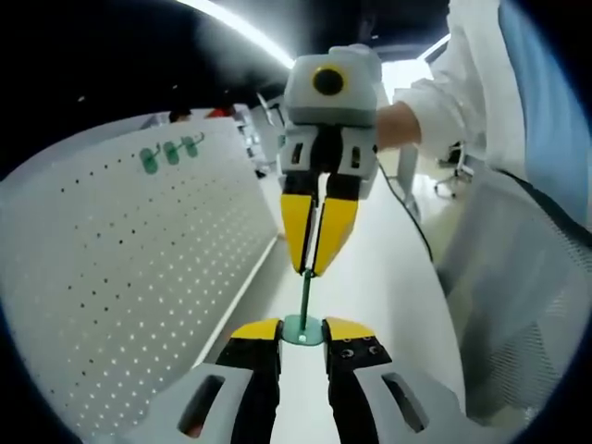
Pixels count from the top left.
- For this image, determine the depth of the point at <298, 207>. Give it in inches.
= 4.7
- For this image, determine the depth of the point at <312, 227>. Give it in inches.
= 4.8
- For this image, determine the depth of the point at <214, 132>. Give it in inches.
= 15.0
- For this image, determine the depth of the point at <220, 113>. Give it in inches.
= 146.0
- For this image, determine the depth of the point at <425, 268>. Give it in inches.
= 11.1
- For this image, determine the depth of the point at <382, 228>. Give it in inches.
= 17.3
